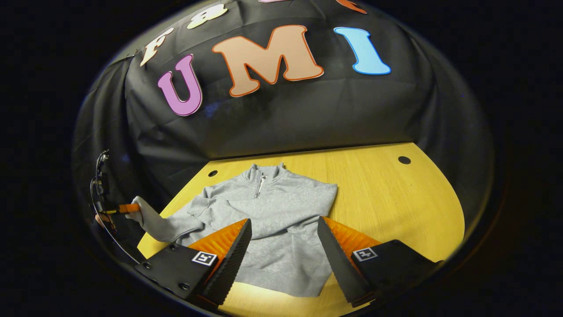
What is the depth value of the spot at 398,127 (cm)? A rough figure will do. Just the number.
43
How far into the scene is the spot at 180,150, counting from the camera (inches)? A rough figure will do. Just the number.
27
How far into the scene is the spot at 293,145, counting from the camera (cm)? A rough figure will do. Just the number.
61
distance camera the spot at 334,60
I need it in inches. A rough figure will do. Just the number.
14
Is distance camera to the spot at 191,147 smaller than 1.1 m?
Yes
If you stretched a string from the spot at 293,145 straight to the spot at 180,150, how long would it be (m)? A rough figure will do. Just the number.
0.65
